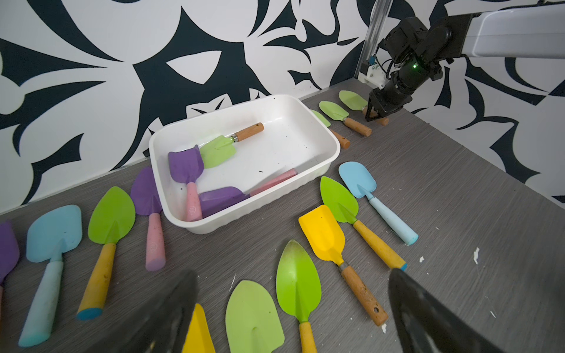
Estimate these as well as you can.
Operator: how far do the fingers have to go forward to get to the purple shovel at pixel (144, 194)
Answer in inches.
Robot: 11
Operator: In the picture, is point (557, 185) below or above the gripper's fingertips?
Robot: Above.
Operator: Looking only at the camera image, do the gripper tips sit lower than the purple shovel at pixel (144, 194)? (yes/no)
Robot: Yes.
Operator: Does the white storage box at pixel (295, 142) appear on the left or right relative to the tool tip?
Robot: right
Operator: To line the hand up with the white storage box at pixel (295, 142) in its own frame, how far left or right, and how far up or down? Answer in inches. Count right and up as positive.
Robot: 1, -3
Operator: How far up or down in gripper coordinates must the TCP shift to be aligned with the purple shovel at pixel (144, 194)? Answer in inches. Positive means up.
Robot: -5
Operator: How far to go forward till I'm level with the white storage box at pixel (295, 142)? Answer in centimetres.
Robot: 43
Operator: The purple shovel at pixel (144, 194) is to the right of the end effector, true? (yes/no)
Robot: No.
